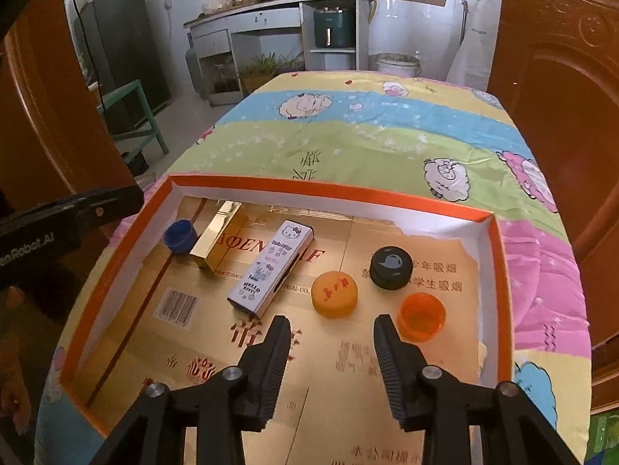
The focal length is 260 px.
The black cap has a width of 28 mm.
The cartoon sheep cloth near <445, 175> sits 249 mm from the camera.
